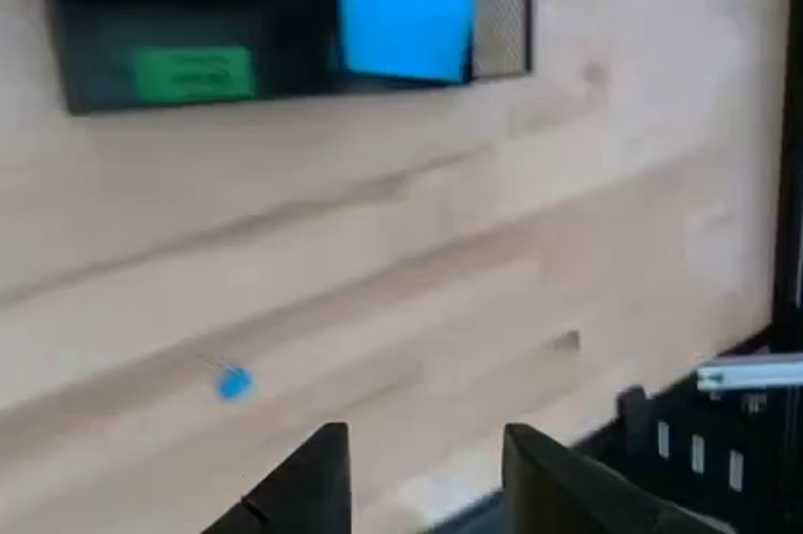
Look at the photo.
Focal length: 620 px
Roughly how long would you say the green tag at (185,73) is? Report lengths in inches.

1.9 in.

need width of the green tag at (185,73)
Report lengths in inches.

0.8 in.

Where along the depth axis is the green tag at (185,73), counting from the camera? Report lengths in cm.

25.9 cm.

